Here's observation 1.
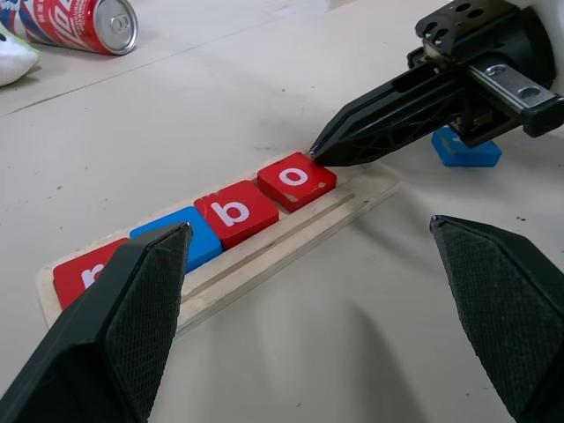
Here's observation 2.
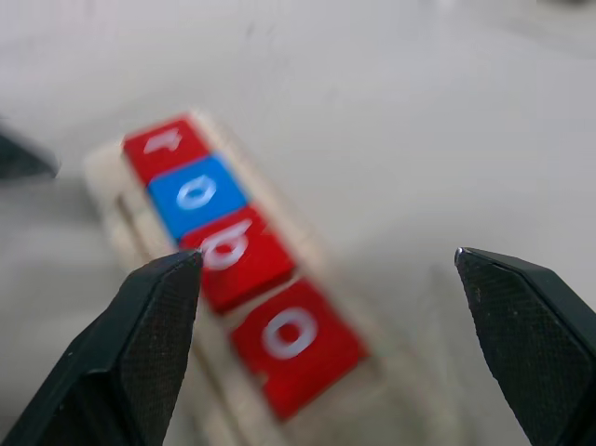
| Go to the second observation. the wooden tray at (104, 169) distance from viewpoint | 16 centimetres |
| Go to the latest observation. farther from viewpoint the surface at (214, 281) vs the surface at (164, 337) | the surface at (214, 281) |
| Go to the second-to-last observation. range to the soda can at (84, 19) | 30 centimetres |
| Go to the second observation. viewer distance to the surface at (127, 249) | 14 centimetres |
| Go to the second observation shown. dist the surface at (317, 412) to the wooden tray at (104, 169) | 13 centimetres |
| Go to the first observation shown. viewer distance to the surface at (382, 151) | 17 centimetres |
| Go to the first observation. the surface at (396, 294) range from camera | 14 centimetres |
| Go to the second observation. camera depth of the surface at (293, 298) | 11 centimetres |
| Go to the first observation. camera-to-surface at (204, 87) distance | 27 centimetres |
